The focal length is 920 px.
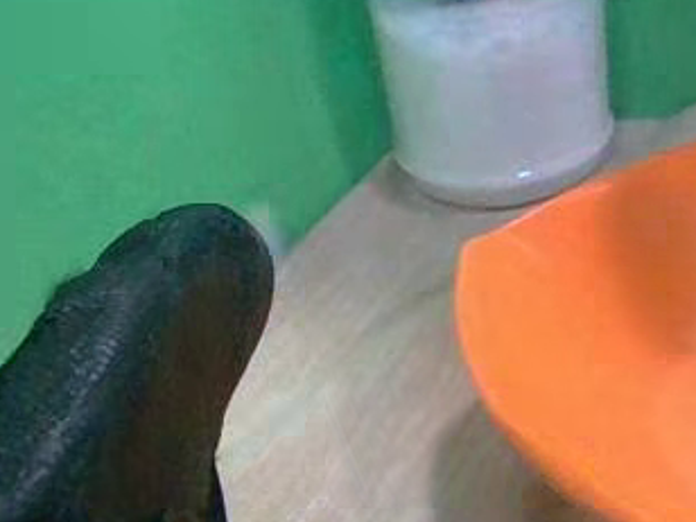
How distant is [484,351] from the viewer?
256 millimetres

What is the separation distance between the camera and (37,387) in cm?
6.9

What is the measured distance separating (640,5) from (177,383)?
1.363 feet

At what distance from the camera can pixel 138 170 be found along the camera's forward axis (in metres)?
0.342

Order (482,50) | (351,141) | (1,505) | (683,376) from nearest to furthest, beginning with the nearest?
(1,505), (683,376), (482,50), (351,141)

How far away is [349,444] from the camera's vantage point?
310 mm

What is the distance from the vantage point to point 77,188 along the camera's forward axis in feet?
1.059

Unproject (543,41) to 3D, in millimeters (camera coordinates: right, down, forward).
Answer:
(82, -92, 376)

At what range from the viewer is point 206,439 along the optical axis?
0.284 feet

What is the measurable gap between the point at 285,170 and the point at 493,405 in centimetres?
19.3

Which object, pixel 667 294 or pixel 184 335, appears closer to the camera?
pixel 184 335

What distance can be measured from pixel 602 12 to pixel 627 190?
0.426ft

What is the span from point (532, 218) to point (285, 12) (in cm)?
15.9

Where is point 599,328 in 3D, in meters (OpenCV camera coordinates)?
(0.082, 0.022, 0.295)

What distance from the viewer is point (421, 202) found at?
1.394 ft

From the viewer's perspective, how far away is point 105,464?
0.067 meters

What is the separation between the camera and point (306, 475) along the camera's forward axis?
0.303 m

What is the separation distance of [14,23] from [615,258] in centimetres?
20.9

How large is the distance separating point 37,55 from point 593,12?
22.9cm

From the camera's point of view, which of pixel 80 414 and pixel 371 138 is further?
pixel 371 138

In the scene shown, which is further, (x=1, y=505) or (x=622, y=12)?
(x=622, y=12)

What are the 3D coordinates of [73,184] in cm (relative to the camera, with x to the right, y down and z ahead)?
(-9.1, -2.6, 32.1)

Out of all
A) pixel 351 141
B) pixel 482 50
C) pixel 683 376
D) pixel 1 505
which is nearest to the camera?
pixel 1 505
